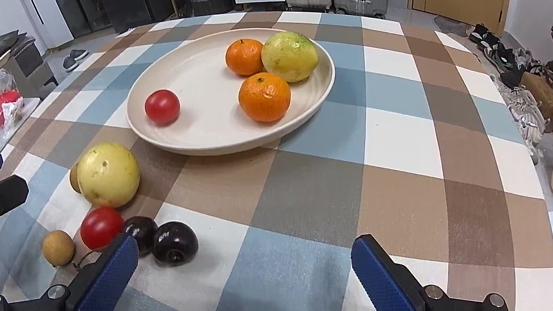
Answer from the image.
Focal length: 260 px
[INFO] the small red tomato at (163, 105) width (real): 34 mm.
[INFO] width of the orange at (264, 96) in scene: 43 mm.
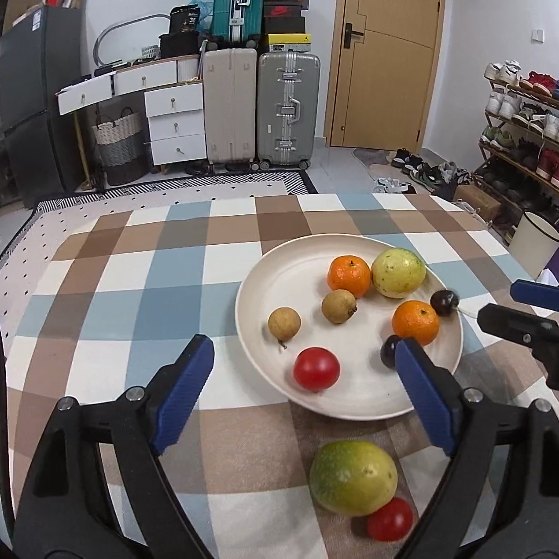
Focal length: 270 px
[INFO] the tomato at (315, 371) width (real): 35 mm.
